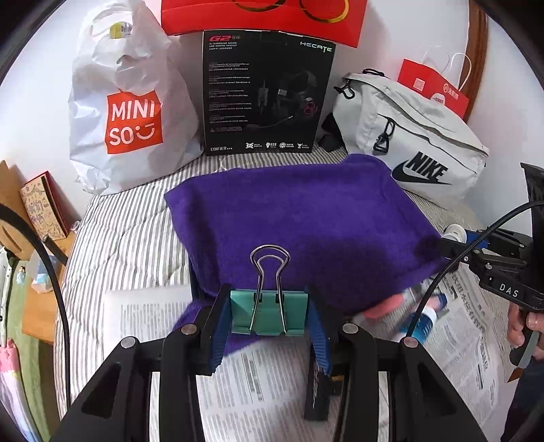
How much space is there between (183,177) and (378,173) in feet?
1.112

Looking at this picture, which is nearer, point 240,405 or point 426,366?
point 426,366

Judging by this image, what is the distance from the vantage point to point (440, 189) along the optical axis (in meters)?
0.318

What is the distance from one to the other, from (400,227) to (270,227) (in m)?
0.208

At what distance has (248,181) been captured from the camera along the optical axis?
28.0cm

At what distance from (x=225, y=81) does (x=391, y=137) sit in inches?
11.69

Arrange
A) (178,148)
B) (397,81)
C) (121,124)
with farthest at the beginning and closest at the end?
(397,81), (178,148), (121,124)

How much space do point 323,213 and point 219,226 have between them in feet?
0.467

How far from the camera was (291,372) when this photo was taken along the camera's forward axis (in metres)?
0.162

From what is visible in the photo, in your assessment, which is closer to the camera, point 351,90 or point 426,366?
point 426,366

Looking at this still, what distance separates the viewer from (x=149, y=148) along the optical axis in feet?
0.792

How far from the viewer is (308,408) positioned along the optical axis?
5.16 inches

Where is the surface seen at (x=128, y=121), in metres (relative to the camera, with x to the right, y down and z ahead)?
(-0.180, -0.146, 0.193)

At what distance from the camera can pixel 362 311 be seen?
0.191 meters

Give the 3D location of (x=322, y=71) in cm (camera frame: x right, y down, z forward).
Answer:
(9.0, -27.5, 26.1)

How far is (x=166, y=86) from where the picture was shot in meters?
0.183

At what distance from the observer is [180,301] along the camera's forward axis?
0.635 ft

